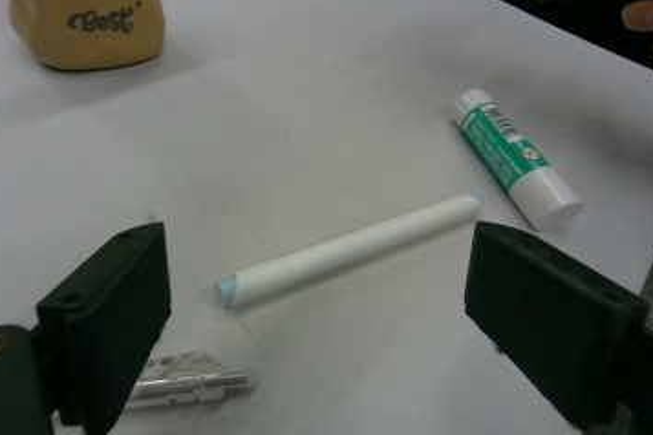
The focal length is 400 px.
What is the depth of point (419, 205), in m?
0.22
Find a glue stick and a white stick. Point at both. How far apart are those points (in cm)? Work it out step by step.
Glue stick: pixel (549, 203), depth ~ 20.5 cm
White stick: pixel (280, 273), depth ~ 16.3 cm
Gap across the image ~ 14.3 cm
Depth gap = 20.5 - 16.3 = 4.2 cm
Total distance = sqrt(gap across the image**2 + depth gap**2) = sqrt(14.3**2 + 4.2**2) = 14.9 cm
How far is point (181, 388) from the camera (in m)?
0.13
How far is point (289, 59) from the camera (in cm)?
28.5
